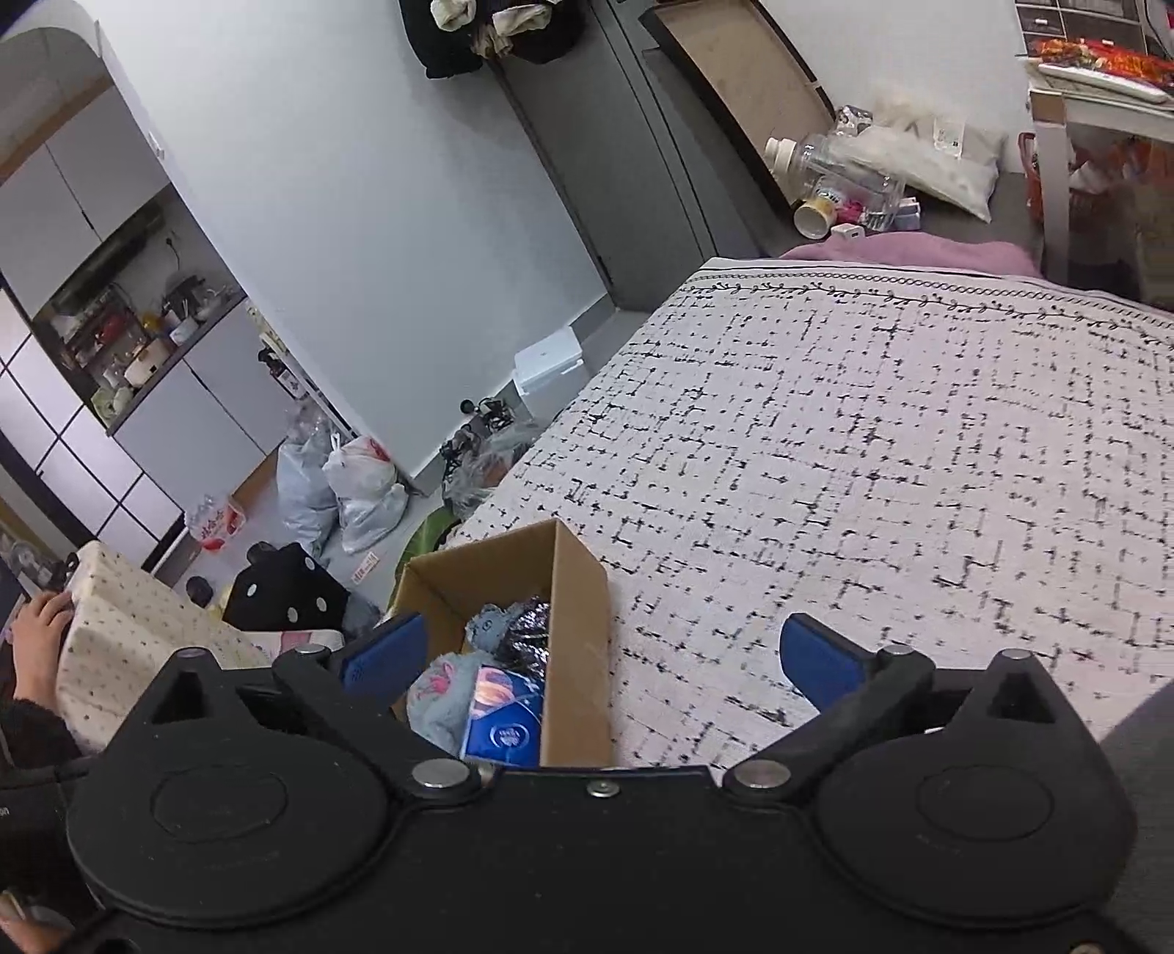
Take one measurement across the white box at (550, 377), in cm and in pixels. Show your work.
True size: about 18.9 cm
Edges: (520, 394), (582, 361)
Size in the image = sqrt((582 - 520)^2 + (394 - 361)^2) = 70 px
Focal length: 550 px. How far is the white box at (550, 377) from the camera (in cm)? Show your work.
Depth = focal length * true size / size in the image = 550 * 18.9 / 70 = 148.5 cm
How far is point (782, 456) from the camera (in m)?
0.465
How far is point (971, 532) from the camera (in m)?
0.317
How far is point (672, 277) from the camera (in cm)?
156.4
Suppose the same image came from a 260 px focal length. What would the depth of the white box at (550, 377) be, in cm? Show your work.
Depth = focal length * true size / size in the image = 260 * 18.9 / 70 = 70.2 cm
